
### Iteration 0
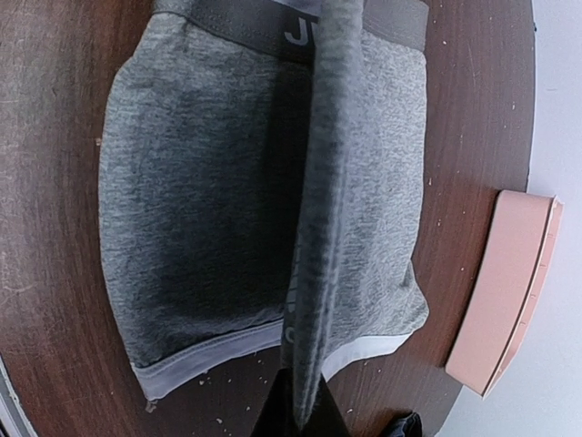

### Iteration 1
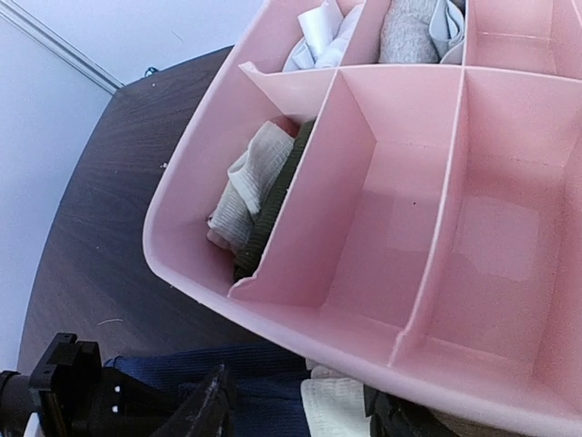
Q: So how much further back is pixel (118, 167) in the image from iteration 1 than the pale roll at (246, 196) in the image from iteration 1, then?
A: Approximately 22.0 centimeters.
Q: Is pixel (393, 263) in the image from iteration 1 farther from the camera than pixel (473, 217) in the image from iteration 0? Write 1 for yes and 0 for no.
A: 0
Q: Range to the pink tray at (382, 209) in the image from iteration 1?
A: Approximately 16.6 centimeters.
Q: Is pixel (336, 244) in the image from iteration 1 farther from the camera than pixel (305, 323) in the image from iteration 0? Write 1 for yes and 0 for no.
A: 1
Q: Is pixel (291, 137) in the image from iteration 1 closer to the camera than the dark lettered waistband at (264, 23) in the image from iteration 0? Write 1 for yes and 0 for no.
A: 0
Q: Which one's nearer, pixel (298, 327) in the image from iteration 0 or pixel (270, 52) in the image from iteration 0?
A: Pixel (298, 327) in the image from iteration 0.
